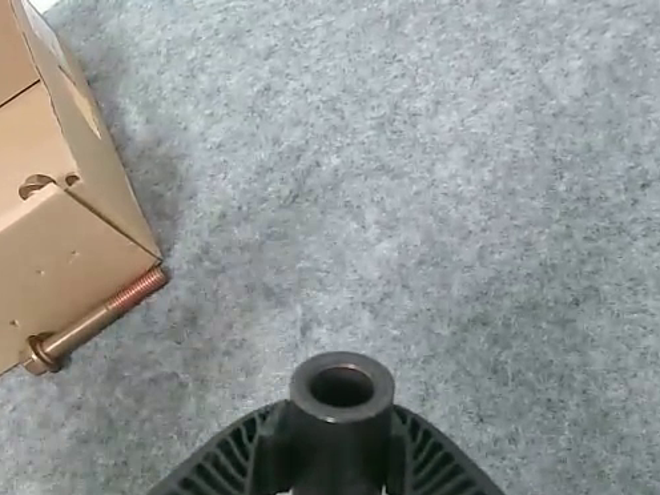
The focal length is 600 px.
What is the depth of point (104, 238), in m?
0.26
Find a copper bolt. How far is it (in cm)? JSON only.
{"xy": [47, 349], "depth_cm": 28.0}
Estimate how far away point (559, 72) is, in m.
0.27
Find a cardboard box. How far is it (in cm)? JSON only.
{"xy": [23, 266], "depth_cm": 25.6}
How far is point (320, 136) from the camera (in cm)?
29.5
